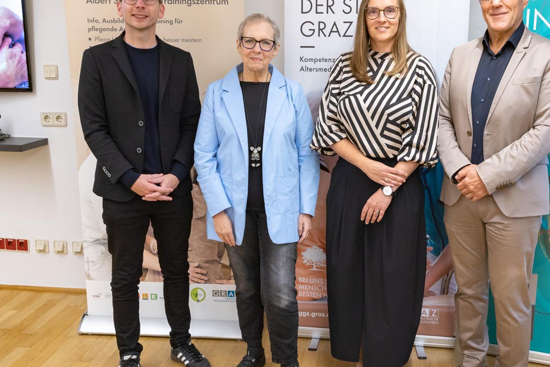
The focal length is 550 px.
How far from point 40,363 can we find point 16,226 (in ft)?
3.66

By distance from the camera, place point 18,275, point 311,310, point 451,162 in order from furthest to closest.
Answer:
point 18,275, point 311,310, point 451,162

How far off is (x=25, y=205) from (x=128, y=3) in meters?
1.83

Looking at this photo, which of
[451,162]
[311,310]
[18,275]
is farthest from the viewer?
[18,275]

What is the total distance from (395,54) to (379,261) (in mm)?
860

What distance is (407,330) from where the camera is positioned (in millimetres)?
2350

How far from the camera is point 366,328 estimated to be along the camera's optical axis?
2.37 metres

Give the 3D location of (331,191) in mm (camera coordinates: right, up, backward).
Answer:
(247, -33, -2371)

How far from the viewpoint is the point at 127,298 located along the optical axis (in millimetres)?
2559

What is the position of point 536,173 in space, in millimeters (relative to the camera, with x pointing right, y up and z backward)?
(1063, 38, -2153)

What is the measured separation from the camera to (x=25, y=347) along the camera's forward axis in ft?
9.85

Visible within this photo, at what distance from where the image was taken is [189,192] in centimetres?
254

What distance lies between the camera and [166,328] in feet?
10.2

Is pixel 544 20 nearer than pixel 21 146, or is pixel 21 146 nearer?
pixel 544 20

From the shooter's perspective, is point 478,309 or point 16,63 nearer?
point 478,309

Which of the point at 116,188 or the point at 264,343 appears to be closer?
the point at 116,188

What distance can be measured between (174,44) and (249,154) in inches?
35.4

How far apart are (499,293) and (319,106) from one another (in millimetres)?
1129

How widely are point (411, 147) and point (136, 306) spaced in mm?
1445

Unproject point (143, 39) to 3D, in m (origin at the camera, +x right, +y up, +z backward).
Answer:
(-0.56, 0.62, -2.41)

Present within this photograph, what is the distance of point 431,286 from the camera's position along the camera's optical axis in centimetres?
282

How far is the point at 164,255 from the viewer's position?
2.59 meters

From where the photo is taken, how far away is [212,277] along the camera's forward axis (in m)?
3.04
